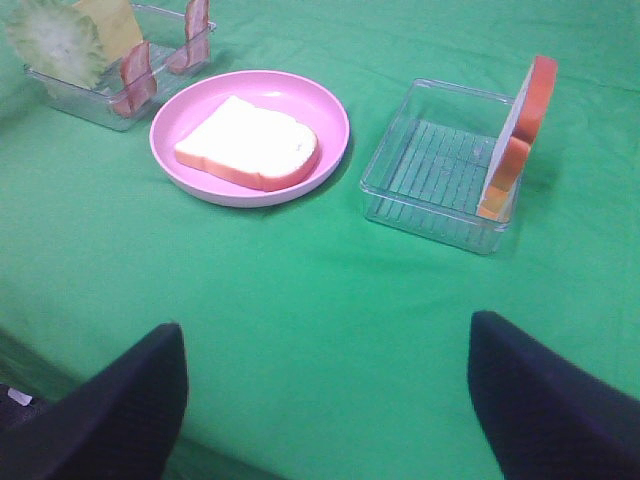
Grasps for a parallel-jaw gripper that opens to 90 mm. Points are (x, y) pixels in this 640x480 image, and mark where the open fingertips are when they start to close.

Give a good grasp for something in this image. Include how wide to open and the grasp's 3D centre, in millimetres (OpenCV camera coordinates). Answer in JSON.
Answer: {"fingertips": [[512, 92], [554, 101]], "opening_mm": 36, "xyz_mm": [188, -110, 445]}

